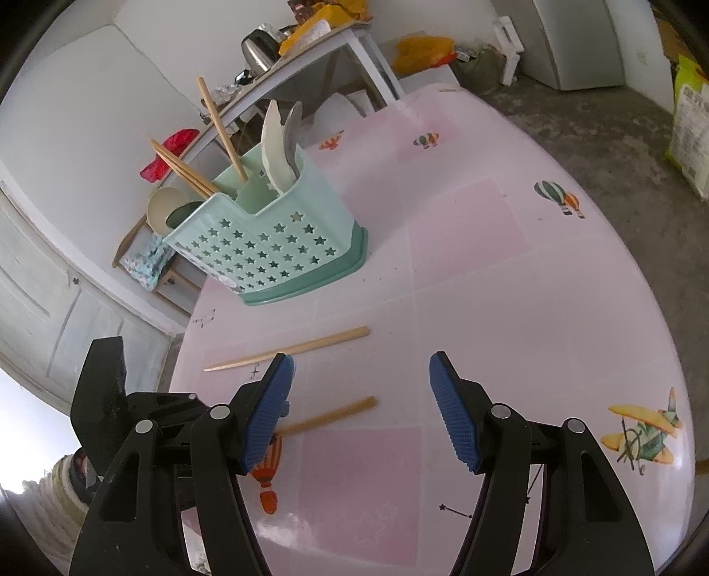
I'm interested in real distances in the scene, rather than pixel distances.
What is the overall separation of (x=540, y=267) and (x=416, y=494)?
16.7cm

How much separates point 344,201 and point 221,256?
174 mm

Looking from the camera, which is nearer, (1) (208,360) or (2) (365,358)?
(2) (365,358)

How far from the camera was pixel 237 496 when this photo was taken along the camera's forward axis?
0.045 metres

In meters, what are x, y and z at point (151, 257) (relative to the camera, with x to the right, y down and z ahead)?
(-1.060, -0.169, 1.055)

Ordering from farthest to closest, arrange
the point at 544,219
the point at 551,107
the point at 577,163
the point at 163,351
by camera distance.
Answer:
1. the point at 163,351
2. the point at 551,107
3. the point at 577,163
4. the point at 544,219

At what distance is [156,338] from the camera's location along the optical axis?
1.445 meters

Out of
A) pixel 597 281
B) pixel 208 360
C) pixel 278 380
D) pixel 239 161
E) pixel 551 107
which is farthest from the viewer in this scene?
pixel 551 107

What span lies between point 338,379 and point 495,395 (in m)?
0.114

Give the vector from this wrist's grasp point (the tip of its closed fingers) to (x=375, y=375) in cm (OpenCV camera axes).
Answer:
(0.8, 2.4, 5.7)

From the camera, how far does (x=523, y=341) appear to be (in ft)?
0.466

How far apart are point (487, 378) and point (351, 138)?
500 mm

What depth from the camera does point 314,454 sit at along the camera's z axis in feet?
0.563

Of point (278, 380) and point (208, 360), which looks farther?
point (208, 360)

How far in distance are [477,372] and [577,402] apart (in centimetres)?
6.6

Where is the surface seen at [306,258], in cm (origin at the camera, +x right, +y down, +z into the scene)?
(-5.1, -3.0, 24.2)

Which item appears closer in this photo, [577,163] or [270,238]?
[270,238]

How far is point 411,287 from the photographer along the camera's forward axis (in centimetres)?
21.2

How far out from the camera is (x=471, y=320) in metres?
0.170

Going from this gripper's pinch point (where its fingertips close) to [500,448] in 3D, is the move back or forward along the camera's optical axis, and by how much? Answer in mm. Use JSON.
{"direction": "back", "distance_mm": 71}

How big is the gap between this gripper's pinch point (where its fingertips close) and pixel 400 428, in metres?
0.061

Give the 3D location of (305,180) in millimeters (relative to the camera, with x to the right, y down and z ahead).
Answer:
(-44, -85, 196)

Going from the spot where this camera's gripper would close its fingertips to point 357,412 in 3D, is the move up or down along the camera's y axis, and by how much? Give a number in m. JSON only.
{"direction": "down", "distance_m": 0.048}

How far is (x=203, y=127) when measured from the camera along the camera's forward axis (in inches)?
67.97

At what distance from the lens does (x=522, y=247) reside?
0.174 meters

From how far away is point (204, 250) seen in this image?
0.234 metres

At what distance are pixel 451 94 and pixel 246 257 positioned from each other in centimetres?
45.3
